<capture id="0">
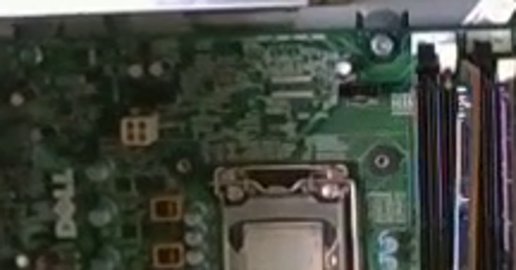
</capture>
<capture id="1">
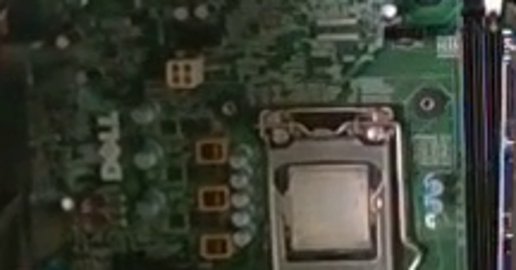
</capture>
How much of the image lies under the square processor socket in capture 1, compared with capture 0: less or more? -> more
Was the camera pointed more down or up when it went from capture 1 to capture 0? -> up
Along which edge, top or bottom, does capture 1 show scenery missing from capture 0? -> bottom
